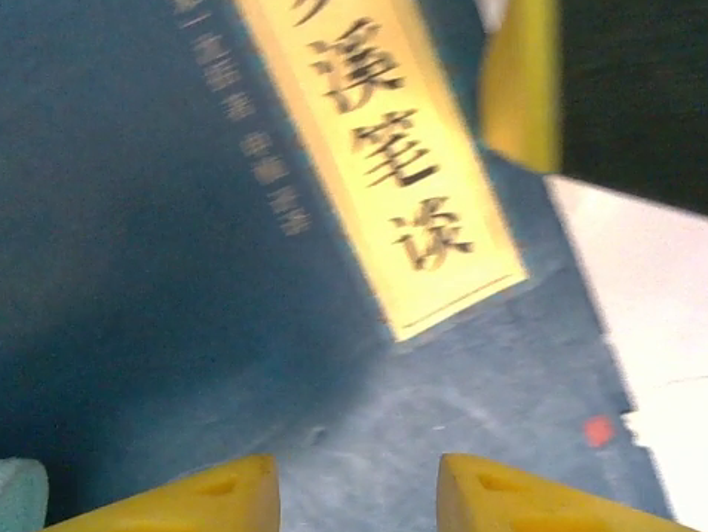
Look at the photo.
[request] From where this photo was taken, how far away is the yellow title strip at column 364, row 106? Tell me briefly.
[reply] Somewhere near 11.3 cm.
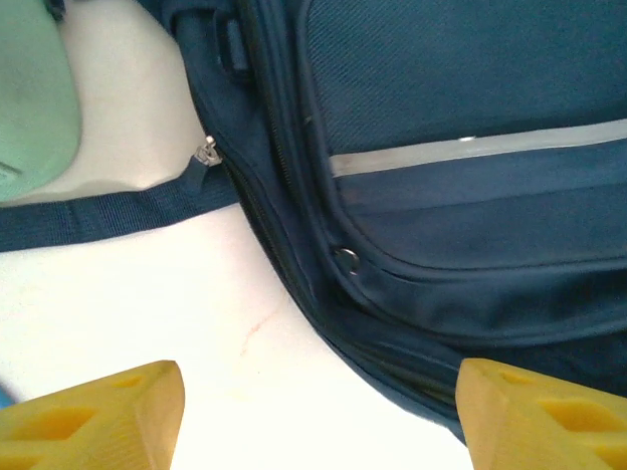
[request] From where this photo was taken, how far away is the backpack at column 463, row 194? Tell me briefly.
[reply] Somewhere near 16.9 cm.
